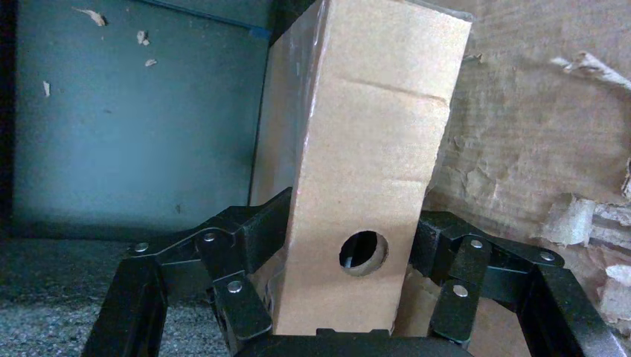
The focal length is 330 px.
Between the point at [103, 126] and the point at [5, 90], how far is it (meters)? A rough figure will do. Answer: ~0.06 metres
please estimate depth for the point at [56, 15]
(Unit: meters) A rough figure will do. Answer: ~0.23 metres
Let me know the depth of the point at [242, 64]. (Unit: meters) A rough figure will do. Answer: ~0.27 metres
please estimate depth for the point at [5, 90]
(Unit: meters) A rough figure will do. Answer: ~0.23 metres
